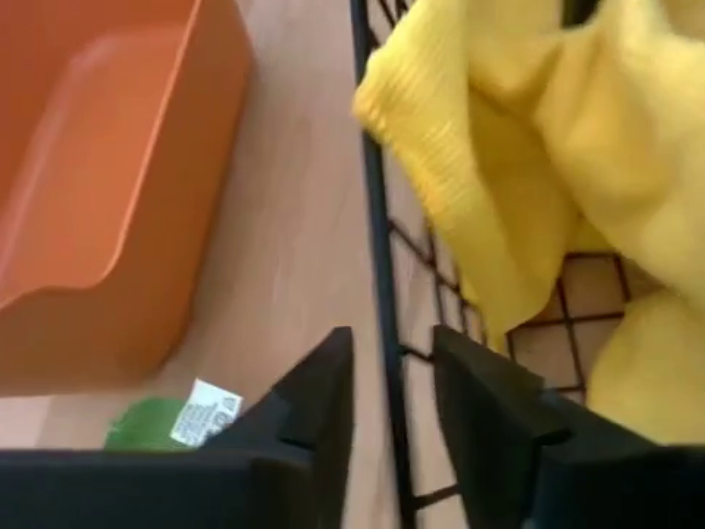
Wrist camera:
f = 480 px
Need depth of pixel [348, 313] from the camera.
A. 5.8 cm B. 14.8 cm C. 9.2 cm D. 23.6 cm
D
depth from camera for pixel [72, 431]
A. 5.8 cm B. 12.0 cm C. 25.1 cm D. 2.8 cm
C
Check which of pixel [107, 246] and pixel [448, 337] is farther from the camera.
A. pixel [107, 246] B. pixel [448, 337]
A
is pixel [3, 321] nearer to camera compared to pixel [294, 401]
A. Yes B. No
B
